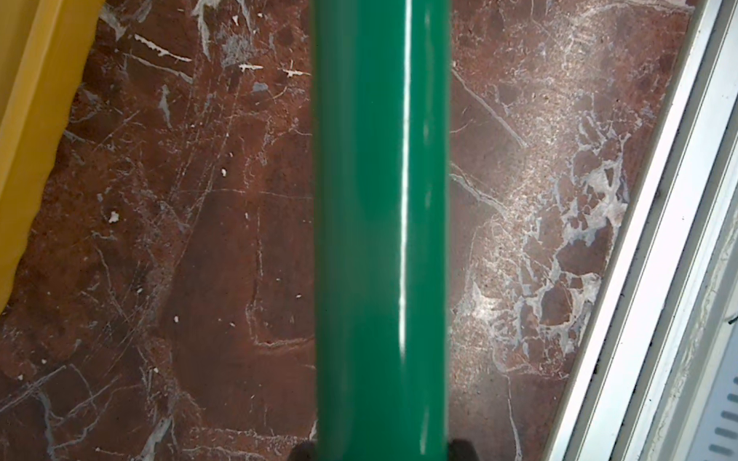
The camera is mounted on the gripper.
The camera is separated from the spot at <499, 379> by 31 centimeters.
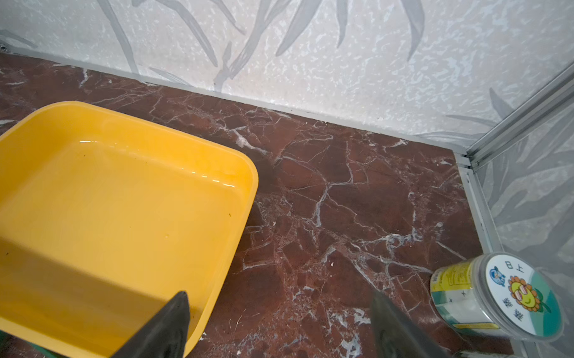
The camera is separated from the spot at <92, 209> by 31 centimeters.
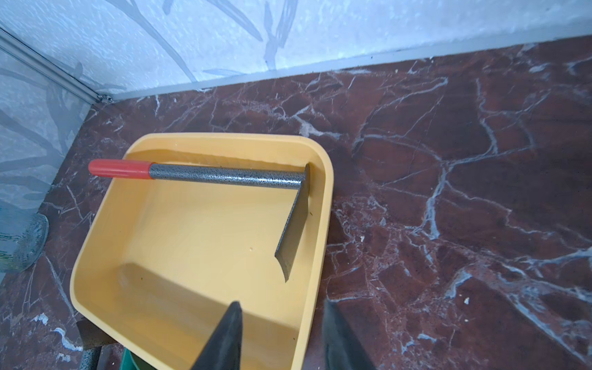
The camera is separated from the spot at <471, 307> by 23 centimeters.
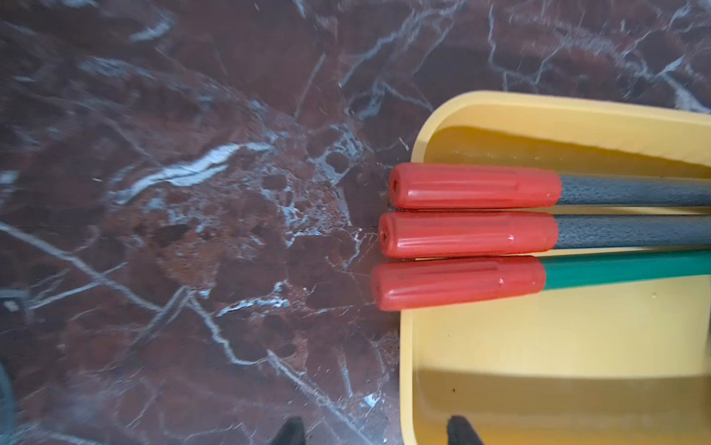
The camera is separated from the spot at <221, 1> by 30 centimeters.
